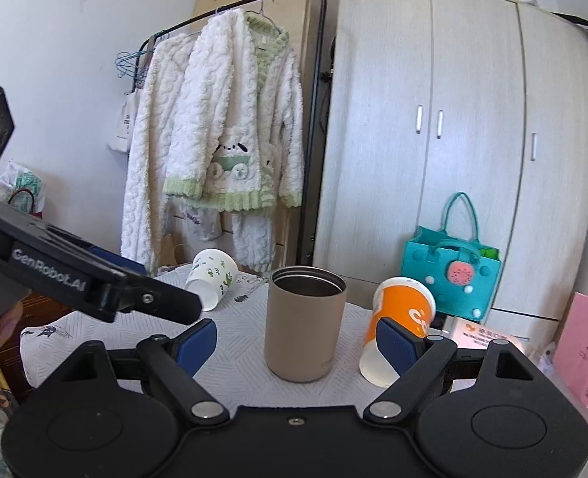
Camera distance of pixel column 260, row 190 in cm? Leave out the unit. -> 84.4
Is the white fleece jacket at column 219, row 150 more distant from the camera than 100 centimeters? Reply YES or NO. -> NO
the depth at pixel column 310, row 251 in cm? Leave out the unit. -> 111.5
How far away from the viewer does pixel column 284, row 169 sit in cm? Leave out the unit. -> 103.1
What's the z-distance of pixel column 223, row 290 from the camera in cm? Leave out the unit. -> 39.9
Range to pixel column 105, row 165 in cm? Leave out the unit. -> 120.5
